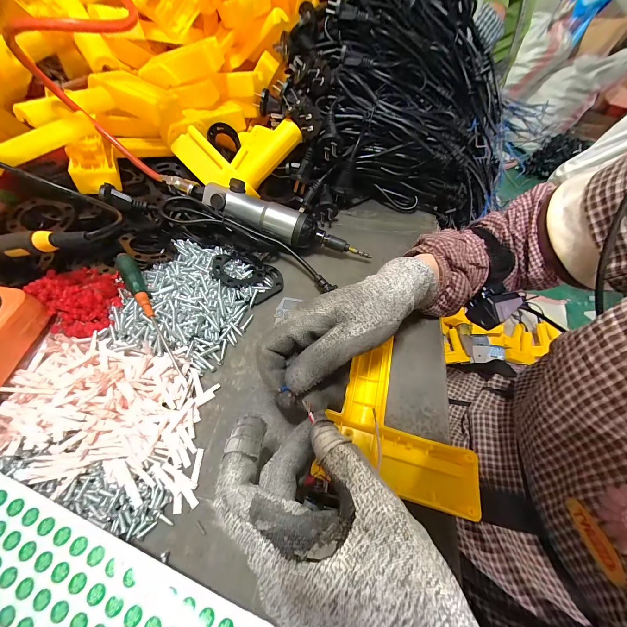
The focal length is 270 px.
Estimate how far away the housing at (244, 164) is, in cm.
36.3
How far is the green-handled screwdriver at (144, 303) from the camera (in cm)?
25.5
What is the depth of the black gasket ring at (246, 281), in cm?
31.4
